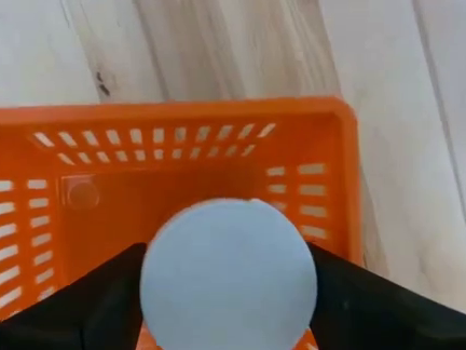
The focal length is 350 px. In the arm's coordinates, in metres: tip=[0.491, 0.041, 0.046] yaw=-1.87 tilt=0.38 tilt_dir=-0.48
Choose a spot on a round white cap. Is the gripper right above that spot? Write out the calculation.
Round white cap: pixel (230, 283)
Going straight down, the gripper lands at: (225, 258)
Offset right in the image ≈ -0.003 m
Offset up in the image ≈ -0.002 m
Image right, in the arm's axes = (cos(yaw), sin(yaw)) = (cos(-1.87), sin(-1.87)) = (-0.295, -0.956)
Image up, in the arm's axes = (-sin(yaw), cos(yaw)) = (0.956, -0.295)
Move = offset right × image right + offset up × image up = -0.003 × (-0.295, -0.956) + (-0.002) × (0.956, -0.295) = (-0.001, 0.003) m
New position = tip + move = (0.491, 0.041) + (-0.001, 0.003) = (0.490, 0.044) m
Distance to move = √((-0.001)² + 0.003²) = 0.003 m
Lined up (within 0.02 m)? 0.003 < 0.02, so yes
